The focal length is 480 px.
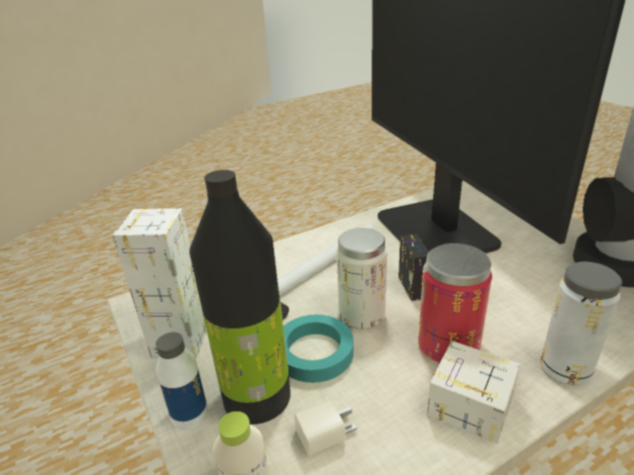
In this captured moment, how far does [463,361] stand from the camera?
0.583 m

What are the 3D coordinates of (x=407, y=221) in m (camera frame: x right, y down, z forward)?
(0.184, -0.033, 0.980)

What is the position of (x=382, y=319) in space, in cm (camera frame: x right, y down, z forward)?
(10.0, 12.4, 73.0)

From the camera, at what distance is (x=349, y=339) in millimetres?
673

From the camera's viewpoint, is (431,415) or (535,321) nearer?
(431,415)

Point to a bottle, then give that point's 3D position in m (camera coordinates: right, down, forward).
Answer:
(241,303), at (-0.078, 0.067, 0.493)

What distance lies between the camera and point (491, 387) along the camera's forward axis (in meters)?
0.548

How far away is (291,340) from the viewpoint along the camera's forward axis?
0.701 meters

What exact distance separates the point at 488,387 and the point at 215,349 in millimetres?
313

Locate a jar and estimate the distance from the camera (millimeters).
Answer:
(454, 298), 590 millimeters

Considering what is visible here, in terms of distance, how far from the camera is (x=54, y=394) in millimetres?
1867

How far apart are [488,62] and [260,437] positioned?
587 millimetres

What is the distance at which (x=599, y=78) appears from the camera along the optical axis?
52.9cm

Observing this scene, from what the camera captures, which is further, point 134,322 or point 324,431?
point 134,322

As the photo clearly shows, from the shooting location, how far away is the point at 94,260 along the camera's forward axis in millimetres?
2687

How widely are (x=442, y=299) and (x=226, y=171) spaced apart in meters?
0.310

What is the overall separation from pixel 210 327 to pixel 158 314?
0.522 feet

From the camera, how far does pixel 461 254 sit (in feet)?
2.026

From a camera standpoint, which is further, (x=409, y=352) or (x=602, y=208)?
(x=602, y=208)
